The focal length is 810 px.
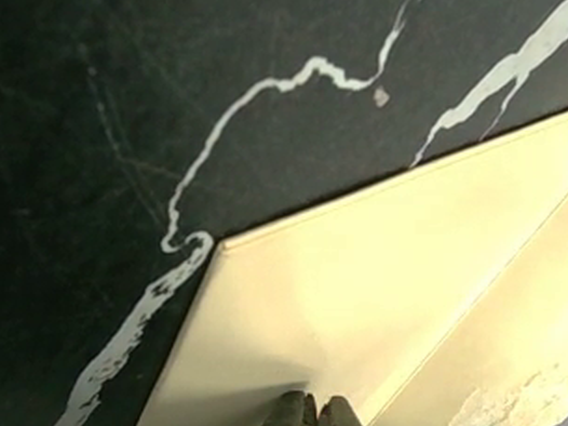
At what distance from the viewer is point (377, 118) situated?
3.18 inches

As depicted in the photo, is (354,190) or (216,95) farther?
(354,190)

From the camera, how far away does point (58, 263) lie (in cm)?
6.3

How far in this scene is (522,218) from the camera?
0.494 feet

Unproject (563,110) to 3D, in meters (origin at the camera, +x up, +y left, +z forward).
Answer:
(0.016, -0.043, 0.123)

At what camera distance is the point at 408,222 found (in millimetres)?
109

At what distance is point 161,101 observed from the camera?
0.056 meters

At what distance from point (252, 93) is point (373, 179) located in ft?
0.105

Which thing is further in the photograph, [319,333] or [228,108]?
[319,333]

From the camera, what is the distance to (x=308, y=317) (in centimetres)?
11.2

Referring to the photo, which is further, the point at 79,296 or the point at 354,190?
the point at 354,190

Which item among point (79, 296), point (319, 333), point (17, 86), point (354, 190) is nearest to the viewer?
point (17, 86)

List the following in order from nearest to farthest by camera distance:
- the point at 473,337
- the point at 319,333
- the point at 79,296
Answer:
the point at 79,296, the point at 319,333, the point at 473,337

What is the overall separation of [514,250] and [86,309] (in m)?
0.115

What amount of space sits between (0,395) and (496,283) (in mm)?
125

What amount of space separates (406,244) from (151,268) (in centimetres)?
5.3

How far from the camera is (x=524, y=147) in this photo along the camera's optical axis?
0.119m

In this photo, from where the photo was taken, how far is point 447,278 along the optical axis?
0.145 m

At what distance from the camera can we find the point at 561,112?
0.402ft

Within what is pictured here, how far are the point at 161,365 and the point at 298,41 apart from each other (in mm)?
46

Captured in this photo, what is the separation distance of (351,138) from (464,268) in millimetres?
76

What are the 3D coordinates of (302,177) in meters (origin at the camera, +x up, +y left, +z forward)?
(0.003, -0.002, 0.080)

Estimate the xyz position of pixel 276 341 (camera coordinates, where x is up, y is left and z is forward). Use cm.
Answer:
(-1.8, 0.1, 11.1)
